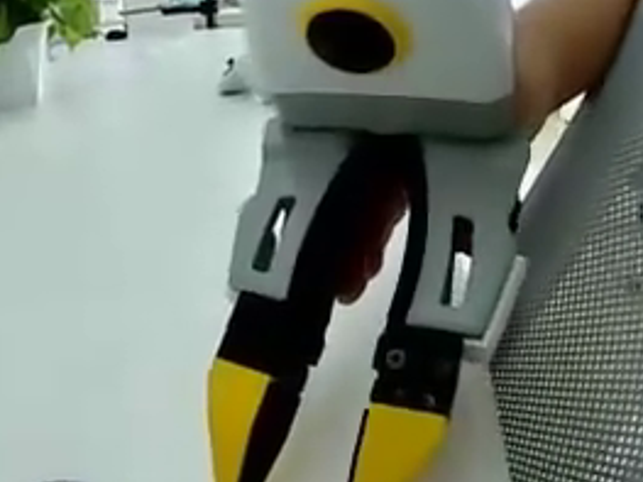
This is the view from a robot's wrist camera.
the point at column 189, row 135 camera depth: 50 centimeters.
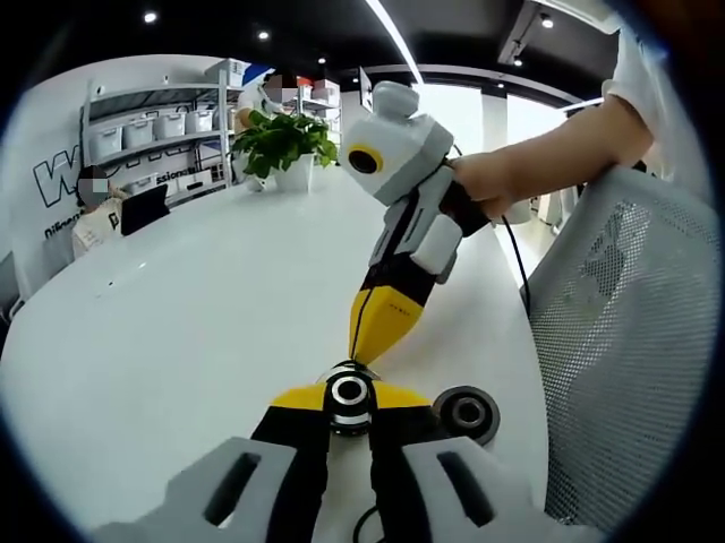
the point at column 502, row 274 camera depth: 27 centimeters.
